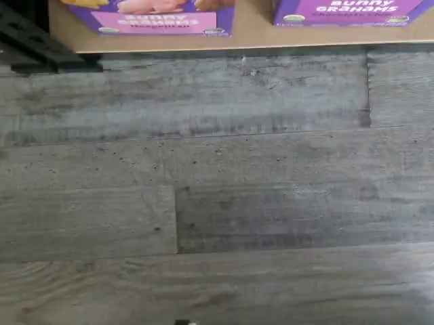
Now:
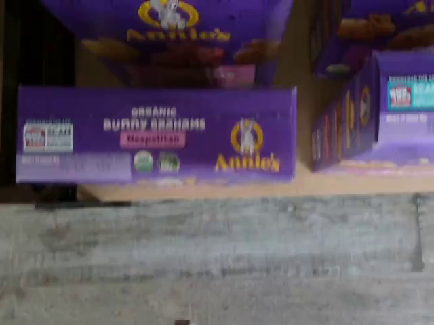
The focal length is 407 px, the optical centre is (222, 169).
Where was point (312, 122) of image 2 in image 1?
out of view
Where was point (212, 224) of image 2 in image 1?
[181, 88]
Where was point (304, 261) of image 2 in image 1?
[265, 120]
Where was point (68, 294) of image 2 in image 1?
[47, 153]
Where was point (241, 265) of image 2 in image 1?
[208, 125]
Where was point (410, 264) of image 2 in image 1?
[359, 121]
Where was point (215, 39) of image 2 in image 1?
out of view
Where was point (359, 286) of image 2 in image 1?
[312, 140]
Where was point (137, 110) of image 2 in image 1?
out of view
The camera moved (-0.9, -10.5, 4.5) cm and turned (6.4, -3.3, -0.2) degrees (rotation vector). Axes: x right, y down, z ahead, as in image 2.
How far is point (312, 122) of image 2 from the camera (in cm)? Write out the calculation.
Match in image 1: out of view, so can't triangulate
Estimated depth ≈ 39.7 cm
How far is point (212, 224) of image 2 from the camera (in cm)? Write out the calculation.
Match in image 1: (181, 88)
Lens distortion: small
With the camera's turn undone = (181, 88) rotated by (-6.4, 3.3, 0.2) degrees = (205, 135)
Parallax in y = 135 − 224 = -89 px
Pixels from centre = 135 − 169 = -34 px
Depth = (focal length × move down − pixels from centre × move ahead) / parallax = (407 × (-10.5) − (-34) × 4.5) / (-89) = (-4273.5 − (-153)) / (-89) = -4120.5 / (-89) = 46.3 cm
